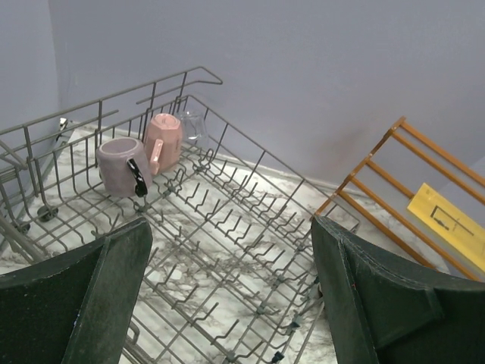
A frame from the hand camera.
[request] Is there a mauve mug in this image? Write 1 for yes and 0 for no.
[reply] 1
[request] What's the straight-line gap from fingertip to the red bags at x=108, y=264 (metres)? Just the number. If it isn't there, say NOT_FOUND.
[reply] NOT_FOUND
